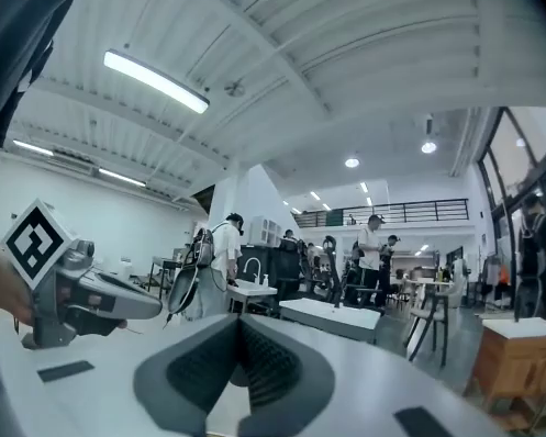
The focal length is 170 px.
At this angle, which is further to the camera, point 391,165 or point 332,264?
point 391,165

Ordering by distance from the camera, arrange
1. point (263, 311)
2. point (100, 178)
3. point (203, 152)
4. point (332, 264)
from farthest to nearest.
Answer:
1. point (100, 178)
2. point (203, 152)
3. point (263, 311)
4. point (332, 264)

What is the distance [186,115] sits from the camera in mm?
1912

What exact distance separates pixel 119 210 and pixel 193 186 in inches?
98.18

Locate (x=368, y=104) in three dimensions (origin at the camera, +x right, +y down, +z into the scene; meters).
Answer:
(1.014, -1.169, 1.474)

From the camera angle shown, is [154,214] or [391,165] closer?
[154,214]

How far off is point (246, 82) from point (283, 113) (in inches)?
23.47

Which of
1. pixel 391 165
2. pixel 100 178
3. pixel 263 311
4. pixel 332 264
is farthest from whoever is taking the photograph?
pixel 391 165

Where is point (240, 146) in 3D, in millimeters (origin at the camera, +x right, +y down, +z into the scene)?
(-515, -1199, 2608)

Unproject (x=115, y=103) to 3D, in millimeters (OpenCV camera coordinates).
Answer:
(-2054, -1685, 1424)

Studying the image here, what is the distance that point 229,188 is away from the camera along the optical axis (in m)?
2.59

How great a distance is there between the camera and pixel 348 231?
6336 millimetres

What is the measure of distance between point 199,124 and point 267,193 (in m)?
2.58

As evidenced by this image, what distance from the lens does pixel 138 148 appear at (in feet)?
8.06

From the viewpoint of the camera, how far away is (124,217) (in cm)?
355.9

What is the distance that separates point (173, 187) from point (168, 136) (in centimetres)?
200.6

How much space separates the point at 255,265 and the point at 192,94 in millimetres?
2022

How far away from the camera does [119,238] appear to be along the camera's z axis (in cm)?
338.4

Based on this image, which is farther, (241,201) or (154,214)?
(154,214)

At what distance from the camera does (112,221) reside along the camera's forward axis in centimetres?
328.4

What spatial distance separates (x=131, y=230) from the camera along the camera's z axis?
368.2 centimetres

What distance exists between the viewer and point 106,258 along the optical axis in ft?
9.89

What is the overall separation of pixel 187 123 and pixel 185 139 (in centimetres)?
30.8
